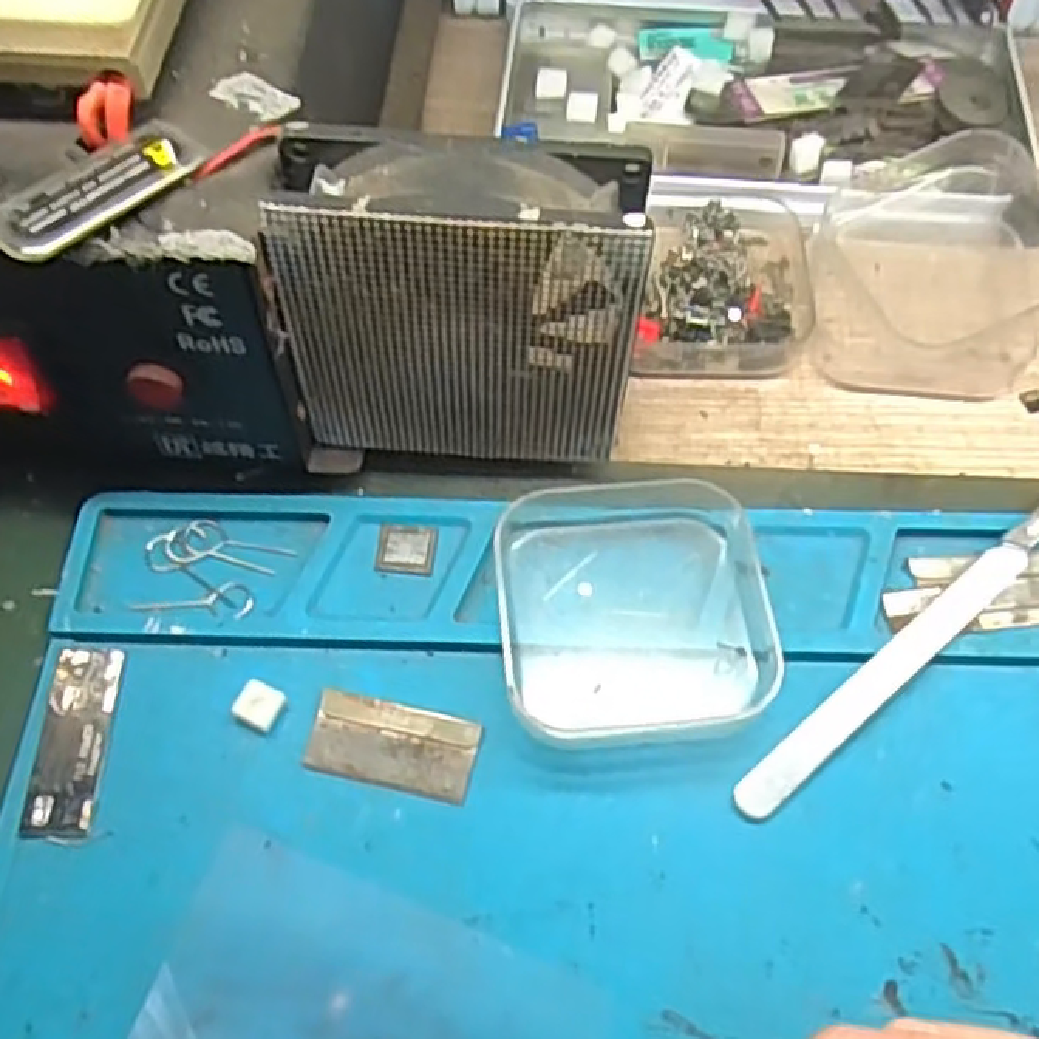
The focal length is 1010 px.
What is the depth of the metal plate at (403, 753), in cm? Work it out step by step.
Edges: (311, 727), (473, 766)
True size ≈ 3.9 cm
Size in the image = √((473 − 311)² + (766 − 727)²) = 167 px
Depth = focal length × true size ÷ size in the image = 1010 × 3.9 ÷ 167 = 23.6 cm
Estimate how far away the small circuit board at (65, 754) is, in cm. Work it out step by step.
Edges: (92, 647), (52, 837)
True size ≈ 4.5 cm
Size in the image = √((92 − 52)² + (837 − 647)²) = 194 px
Depth = focal length × true size ÷ size in the image = 1010 × 4.5 ÷ 194 = 23.4 cm
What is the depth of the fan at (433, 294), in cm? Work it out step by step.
Edges: (260, 258), (651, 258)
True size ≈ 9.4 cm
Size in the image = 651 − 260 = 391 px
Depth = focal length × true size ÷ size in the image = 1010 × 9.4 ÷ 391 = 24.3 cm
